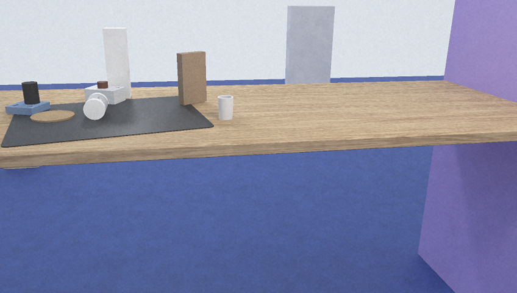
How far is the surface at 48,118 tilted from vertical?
~89°
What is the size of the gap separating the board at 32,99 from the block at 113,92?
~10 cm
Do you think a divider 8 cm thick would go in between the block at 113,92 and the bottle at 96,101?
nope
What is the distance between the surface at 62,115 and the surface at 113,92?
~16 cm
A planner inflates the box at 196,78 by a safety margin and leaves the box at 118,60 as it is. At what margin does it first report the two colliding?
~17 cm
